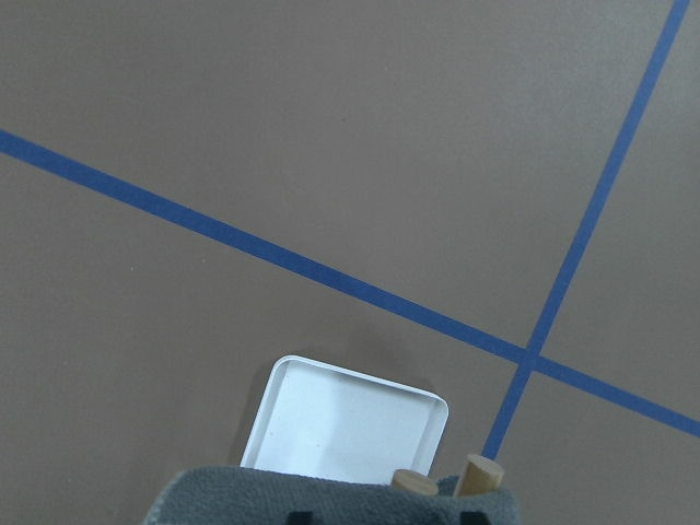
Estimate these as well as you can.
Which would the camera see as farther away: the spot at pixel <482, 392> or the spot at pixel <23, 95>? spot at pixel <482, 392>
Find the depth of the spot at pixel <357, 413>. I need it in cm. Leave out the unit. 29.2
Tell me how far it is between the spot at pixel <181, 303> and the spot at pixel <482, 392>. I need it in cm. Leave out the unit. 18.3
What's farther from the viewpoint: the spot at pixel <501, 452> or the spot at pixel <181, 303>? spot at pixel <501, 452>
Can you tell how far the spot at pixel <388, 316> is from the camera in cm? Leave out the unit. 29.1
